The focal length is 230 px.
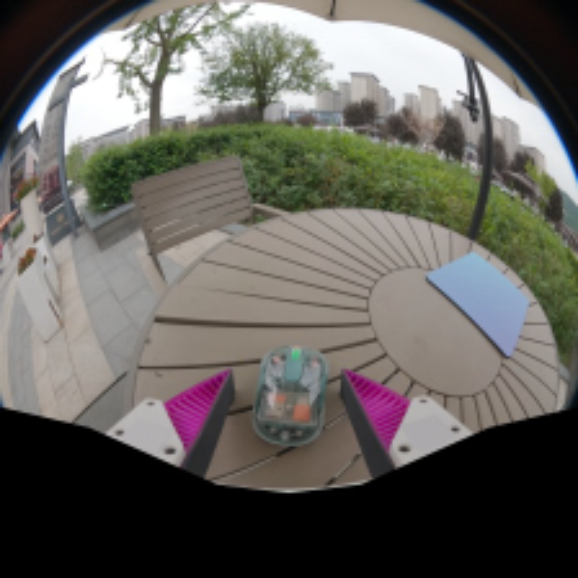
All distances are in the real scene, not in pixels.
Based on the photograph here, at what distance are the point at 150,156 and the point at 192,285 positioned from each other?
3077 mm

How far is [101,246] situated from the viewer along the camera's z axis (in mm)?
1939

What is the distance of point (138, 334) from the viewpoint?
45.93 inches

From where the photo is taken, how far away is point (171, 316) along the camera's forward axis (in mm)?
261

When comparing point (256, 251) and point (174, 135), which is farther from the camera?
point (174, 135)

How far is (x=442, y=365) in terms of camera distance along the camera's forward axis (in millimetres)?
202

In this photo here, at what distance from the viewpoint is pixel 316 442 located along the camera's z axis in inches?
6.01

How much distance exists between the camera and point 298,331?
0.250 metres

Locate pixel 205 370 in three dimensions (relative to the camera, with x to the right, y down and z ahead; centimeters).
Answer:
(-8.5, 8.3, 20.7)

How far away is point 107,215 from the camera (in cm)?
199.6

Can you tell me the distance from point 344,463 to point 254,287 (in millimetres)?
242

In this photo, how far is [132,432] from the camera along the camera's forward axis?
62 mm

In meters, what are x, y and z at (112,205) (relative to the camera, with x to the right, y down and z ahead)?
(-2.317, -1.086, 2.089)

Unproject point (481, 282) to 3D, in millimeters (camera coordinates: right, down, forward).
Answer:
(374, -11, 317)

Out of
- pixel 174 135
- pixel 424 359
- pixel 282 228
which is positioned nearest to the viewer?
pixel 424 359

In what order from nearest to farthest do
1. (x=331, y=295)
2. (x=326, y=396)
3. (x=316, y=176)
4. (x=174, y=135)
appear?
(x=326, y=396) → (x=331, y=295) → (x=316, y=176) → (x=174, y=135)

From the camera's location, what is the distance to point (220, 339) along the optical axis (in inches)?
9.42

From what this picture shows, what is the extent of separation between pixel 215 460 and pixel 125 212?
2.914 m

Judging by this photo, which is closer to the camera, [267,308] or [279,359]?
[279,359]

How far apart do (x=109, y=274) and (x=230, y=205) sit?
166.5 centimetres

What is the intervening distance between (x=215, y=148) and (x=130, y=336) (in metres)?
3.098

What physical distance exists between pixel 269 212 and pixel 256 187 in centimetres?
152.3

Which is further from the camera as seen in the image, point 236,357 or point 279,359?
point 236,357
